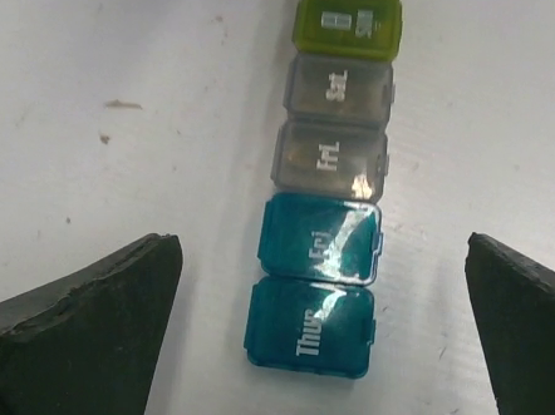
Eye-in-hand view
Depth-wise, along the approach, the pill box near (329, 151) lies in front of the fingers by 4.1 centimeters.
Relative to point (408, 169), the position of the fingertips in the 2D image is lower.
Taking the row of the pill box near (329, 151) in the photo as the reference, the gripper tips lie below it.
